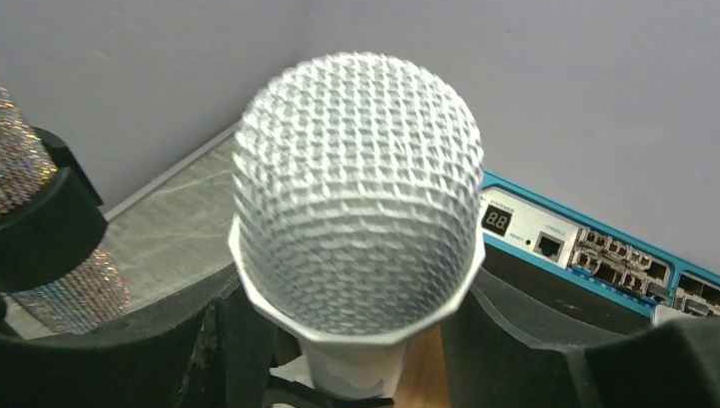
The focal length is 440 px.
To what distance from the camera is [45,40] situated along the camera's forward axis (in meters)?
0.375

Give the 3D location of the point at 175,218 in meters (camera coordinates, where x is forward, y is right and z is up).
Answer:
(0.530, -0.222, -0.017)

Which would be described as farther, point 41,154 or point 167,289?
point 167,289

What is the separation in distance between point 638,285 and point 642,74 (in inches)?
14.90

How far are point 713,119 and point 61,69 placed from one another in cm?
71.0

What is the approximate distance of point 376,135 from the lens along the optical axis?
7.2 cm

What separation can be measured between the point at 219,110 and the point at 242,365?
600 millimetres

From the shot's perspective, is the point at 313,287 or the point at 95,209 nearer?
the point at 313,287

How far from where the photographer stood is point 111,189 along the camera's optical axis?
537 mm

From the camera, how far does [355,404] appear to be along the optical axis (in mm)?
137

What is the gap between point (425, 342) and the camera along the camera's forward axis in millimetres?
486

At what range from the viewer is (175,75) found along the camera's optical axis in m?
0.529

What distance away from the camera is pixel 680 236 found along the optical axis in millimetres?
609

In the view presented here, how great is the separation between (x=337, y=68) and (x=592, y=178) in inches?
25.67

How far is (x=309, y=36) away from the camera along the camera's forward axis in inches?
29.46

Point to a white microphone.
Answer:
[357, 183]

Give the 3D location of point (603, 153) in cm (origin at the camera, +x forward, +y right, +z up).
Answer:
(60.0, 34.5, 7.1)

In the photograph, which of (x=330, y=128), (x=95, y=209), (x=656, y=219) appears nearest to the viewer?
(x=330, y=128)
